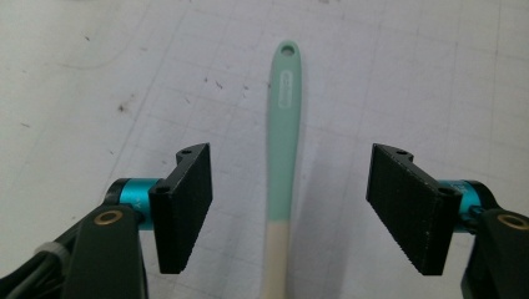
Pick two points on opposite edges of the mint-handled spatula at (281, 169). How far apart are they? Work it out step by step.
Actual size ≈ 1.4 cm
Endpoints: (267, 169), (293, 170)
Size in the image = sqrt((293 - 267)^2 + (170 - 169)^2) = 26 px
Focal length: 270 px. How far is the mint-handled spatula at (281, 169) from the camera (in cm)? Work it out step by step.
Distance = focal length * actual size / size in the image = 270 * 1.4 / 26 = 14.5 cm
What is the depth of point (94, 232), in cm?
6.1
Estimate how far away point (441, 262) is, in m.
0.071
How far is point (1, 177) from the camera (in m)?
0.151
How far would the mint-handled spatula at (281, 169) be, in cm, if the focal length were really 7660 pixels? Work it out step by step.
Distance = focal length * actual size / size in the image = 7660 * 1.4 / 26 = 412.5 cm
